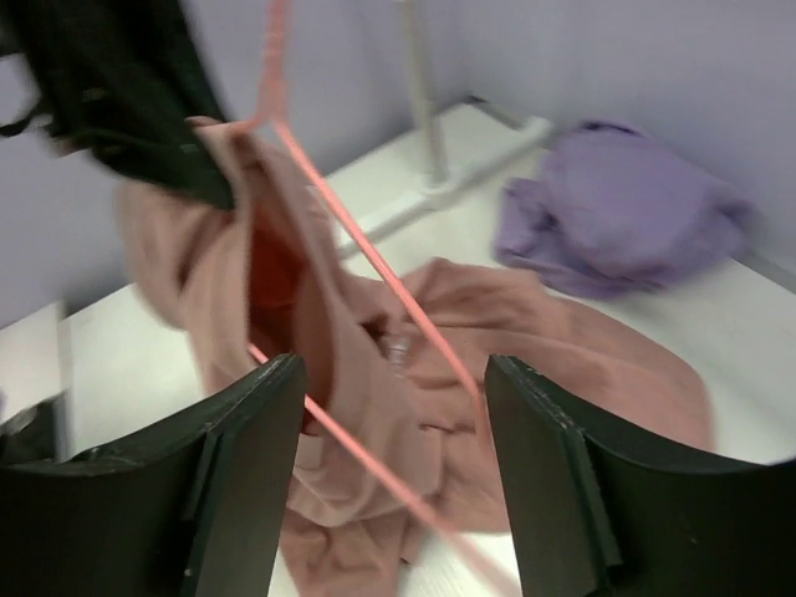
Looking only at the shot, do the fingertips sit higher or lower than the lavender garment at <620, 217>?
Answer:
In the shot, the fingertips appear lower than the lavender garment at <620, 217>.
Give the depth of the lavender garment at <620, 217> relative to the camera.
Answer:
46.5 centimetres or so.
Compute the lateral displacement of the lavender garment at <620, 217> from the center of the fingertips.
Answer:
Probably 21.4 centimetres right.
